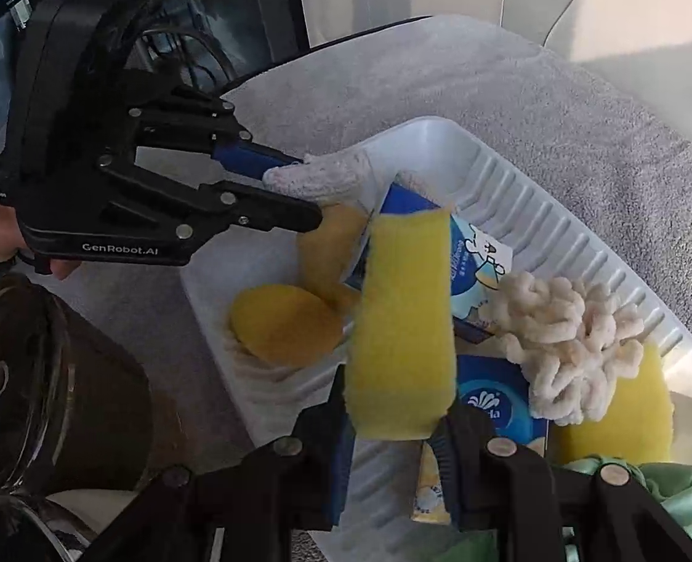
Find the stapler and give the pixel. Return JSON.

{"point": null}

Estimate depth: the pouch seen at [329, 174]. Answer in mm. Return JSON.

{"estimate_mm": 193}

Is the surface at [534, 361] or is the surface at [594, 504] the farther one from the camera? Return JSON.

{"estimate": "surface at [534, 361]"}

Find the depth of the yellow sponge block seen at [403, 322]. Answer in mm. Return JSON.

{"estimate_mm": 96}

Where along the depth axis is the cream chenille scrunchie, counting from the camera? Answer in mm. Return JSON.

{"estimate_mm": 108}

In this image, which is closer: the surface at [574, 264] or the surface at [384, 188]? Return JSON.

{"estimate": "surface at [574, 264]"}

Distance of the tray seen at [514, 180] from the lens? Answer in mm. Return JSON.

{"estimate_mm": 200}

